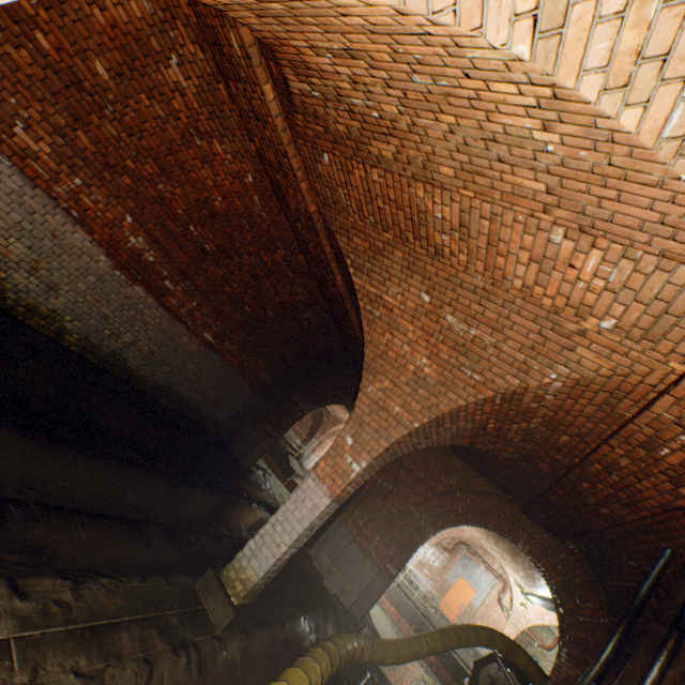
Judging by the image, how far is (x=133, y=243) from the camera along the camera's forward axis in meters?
5.84

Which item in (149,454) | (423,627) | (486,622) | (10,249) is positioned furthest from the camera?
(486,622)

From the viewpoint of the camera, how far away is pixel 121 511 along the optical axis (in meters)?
4.96

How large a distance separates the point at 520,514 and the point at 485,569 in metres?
15.0

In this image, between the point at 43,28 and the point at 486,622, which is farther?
the point at 486,622

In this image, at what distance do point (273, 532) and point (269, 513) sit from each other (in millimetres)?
8080

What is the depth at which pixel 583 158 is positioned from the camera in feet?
5.85

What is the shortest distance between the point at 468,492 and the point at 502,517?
85cm

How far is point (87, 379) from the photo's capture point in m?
6.30

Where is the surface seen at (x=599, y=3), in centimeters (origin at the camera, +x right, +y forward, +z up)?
(87, 116, 114)

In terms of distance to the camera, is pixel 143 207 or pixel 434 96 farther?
pixel 143 207

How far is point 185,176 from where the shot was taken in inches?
213

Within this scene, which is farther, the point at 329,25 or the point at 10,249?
the point at 10,249

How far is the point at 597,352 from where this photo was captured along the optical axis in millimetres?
2852

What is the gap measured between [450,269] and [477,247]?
50cm

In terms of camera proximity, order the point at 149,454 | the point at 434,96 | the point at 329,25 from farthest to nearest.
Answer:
the point at 149,454 > the point at 434,96 > the point at 329,25

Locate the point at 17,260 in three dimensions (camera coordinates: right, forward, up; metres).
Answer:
(-4.71, 4.97, 1.19)

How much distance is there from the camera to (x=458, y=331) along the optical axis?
383 cm

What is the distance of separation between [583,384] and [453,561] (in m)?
21.0

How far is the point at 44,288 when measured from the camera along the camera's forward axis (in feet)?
17.6

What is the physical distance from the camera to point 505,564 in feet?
56.0

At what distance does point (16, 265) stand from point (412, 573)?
74.5ft

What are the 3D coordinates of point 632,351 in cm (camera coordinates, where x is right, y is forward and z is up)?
(223, 264, -7)
